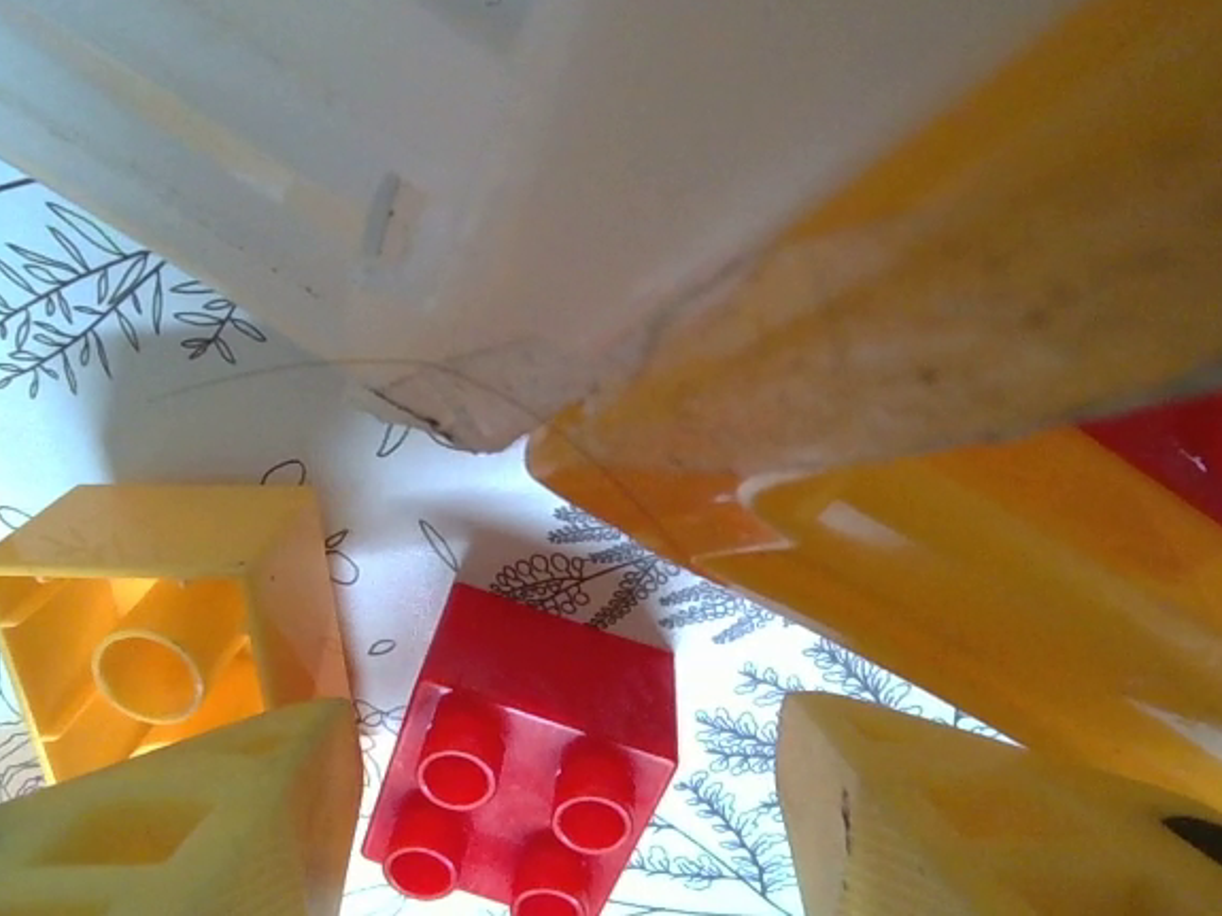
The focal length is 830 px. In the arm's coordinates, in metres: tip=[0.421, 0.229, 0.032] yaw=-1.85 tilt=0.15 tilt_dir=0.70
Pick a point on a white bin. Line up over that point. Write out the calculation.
White bin: at (513, 88)
Spot straight below the gripper: (574, 702)
Gap right in the image ≈ -0.006 m
Gap up in the image ≈ 0.067 m
Image right, in the arm's axes = (cos(yaw), sin(yaw)) = (cos(-1.85), sin(-1.85)) = (-0.276, -0.961)
Image up, in the arm's axes = (-sin(yaw), cos(yaw)) = (0.961, -0.276)
Move = gap right × image right + gap up × image up = -0.006 × (-0.276, -0.961) + 0.067 × (0.961, -0.276) = (0.066, -0.013) m
Target = tip + move = (0.421, 0.229) + (0.066, -0.013) = (0.487, 0.216) m
Distance to move = √(0.066² + (-0.013)²) = 0.067 m
Already lined up (within 0.02 m)? 0.067 ≥ 0.02, so no
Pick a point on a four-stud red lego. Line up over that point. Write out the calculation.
Four-stud red lego: at (523, 757)
Spot straight below the gripper: (574, 702)
Gap right in the image ≈ -0.005 m
Gap up in the image ≈ -0.007 m
Image right, in the arm's axes = (cos(yaw), sin(yaw)) = (cos(-1.85), sin(-1.85)) = (-0.276, -0.961)
Image up, in the arm's axes = (-sin(yaw), cos(yaw)) = (0.961, -0.276)
Move = gap right × image right + gap up × image up = -0.005 × (-0.276, -0.961) + (-0.007) × (0.961, -0.276) = (-0.005, 0.007) m
Target = tip + move = (0.421, 0.229) + (-0.005, 0.007) = (0.416, 0.236) m
Distance to move = √((-0.005)² + 0.007²) = 0.009 m
Already lined up (within 0.02 m)? 0.009 < 0.02, so yes
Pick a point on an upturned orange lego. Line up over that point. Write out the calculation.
Upturned orange lego: at (162, 630)
Spot straight below the gripper: (574, 702)
Gap right in the image ≈ -0.045 m
Gap up in the image ≈ 0.011 m
Image right, in the arm's axes = (cos(yaw), sin(yaw)) = (cos(-1.85), sin(-1.85)) = (-0.276, -0.961)
Image up, in the arm's axes = (-sin(yaw), cos(yaw)) = (0.961, -0.276)
Move = gap right × image right + gap up × image up = -0.045 × (-0.276, -0.961) + 0.011 × (0.961, -0.276) = (0.023, 0.040) m
Target = tip + move = (0.421, 0.229) + (0.023, 0.040) = (0.444, 0.269) m
Distance to move = √(0.023² + 0.040²) = 0.046 m
Already lined up (within 0.02 m)? 0.046 ≥ 0.02, so no
